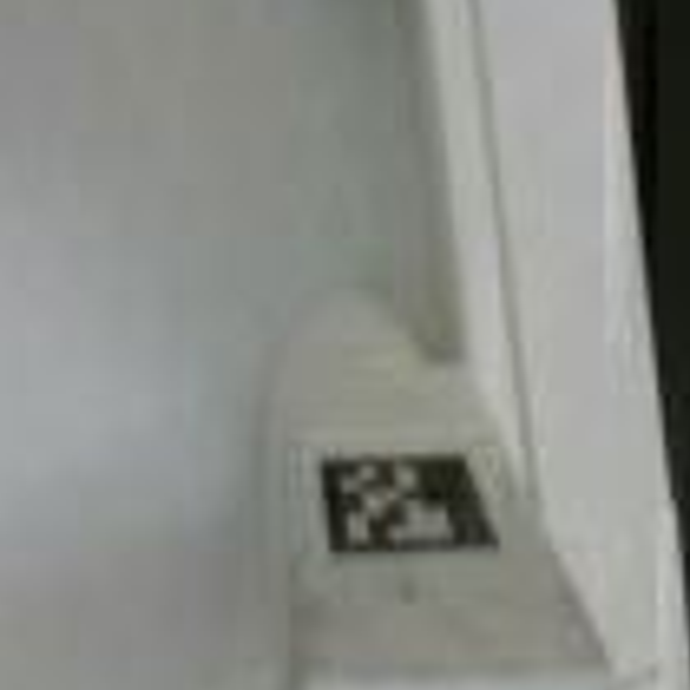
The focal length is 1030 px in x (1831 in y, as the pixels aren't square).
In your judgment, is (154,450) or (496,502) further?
(154,450)

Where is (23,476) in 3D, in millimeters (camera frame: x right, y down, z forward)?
(-58, 13, 186)

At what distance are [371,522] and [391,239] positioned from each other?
0.203 ft

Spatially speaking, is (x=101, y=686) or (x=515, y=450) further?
(x=101, y=686)

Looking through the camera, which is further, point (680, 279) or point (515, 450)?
point (680, 279)

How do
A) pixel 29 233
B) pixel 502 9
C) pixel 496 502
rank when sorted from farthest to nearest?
pixel 29 233, pixel 502 9, pixel 496 502

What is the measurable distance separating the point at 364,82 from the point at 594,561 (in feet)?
0.196

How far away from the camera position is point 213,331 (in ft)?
0.612

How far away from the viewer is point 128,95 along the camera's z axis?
0.179 metres

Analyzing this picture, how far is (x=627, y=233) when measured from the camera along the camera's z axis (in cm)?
16.6

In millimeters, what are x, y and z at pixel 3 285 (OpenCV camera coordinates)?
(-60, -6, 181)

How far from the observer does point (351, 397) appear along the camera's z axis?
0.161 meters

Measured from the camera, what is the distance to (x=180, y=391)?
187mm

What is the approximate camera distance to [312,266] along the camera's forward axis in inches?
7.34

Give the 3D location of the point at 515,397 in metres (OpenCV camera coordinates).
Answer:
(0.027, 0.005, 0.168)

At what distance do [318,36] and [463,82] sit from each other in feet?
0.107

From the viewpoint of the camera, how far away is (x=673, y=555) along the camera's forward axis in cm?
17.5

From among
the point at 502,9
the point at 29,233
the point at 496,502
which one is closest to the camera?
the point at 496,502

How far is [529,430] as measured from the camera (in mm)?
169

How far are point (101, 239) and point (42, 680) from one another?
0.048m

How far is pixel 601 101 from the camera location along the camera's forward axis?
162 millimetres

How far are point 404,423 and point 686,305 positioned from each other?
70 millimetres
